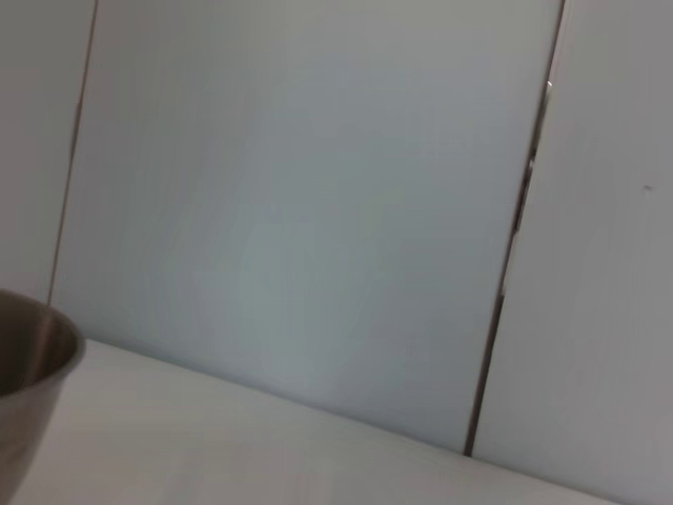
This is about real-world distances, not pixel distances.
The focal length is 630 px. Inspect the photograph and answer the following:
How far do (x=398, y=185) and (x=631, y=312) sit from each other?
18.5 centimetres

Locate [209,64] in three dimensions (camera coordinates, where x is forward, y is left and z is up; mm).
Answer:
(544, 114, 161)

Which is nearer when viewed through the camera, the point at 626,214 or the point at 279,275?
the point at 626,214

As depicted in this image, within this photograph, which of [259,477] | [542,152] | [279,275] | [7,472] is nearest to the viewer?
[7,472]

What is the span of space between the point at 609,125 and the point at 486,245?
0.374 ft

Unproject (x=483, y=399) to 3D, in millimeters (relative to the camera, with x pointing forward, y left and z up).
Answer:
(468, -102, -106)

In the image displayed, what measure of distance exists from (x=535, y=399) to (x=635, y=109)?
20.9 cm

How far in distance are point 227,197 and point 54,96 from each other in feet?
0.672

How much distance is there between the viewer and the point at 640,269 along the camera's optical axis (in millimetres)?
429

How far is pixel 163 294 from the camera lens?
1.881ft

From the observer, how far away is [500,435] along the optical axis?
0.466 metres

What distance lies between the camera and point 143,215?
0.577 meters

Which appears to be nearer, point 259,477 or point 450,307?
point 259,477

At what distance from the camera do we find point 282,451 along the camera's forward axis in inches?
16.26

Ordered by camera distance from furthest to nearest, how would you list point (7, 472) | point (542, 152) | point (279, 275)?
point (279, 275) > point (542, 152) > point (7, 472)

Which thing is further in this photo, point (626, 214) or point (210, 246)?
point (210, 246)

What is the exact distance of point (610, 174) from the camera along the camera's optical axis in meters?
0.432

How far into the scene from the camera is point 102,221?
59.3cm

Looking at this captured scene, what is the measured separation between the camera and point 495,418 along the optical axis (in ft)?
1.532

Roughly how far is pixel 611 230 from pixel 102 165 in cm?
43.7

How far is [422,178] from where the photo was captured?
1.570 ft

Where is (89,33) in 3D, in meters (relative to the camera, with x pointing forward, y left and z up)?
(0.584, 0.230, 0.201)

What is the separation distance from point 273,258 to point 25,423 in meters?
0.334
